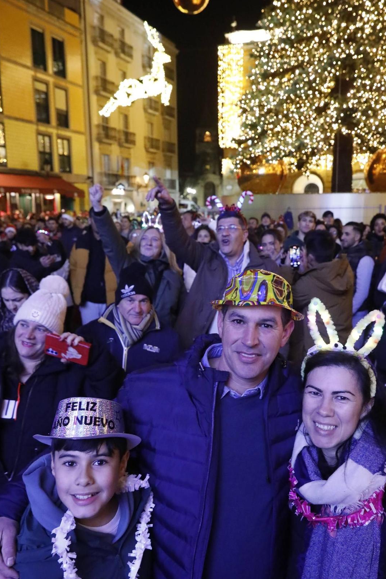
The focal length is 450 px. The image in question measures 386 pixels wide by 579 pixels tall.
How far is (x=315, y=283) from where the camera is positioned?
3997 millimetres

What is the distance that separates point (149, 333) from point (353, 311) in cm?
345

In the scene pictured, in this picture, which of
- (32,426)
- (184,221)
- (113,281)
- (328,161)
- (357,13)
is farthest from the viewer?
(328,161)

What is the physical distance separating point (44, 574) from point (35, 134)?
27177mm

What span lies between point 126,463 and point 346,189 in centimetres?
1529

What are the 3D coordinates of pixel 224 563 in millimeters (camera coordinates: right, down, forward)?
(118, 1030, 1658)

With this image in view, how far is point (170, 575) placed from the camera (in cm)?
166

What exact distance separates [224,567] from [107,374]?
1.18m

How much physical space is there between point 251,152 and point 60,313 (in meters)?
13.0

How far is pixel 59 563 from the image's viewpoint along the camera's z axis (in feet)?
4.78

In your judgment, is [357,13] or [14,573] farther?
[357,13]

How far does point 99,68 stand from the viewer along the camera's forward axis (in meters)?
30.2

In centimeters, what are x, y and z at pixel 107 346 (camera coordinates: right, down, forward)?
(-61, 41, 323)

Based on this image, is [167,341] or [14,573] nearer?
[14,573]

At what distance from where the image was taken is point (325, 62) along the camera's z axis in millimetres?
12250

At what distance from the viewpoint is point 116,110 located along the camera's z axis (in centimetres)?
3253

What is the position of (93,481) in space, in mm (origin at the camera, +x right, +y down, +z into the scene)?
(-342, 661, 1544)

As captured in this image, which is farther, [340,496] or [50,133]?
[50,133]

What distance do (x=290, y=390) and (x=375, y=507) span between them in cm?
51

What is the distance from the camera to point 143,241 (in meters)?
4.64

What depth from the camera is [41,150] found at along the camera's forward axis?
85.9ft

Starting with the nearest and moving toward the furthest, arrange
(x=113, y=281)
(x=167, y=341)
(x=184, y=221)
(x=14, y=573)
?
(x=14, y=573) < (x=167, y=341) < (x=113, y=281) < (x=184, y=221)

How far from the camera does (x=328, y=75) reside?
12447 mm
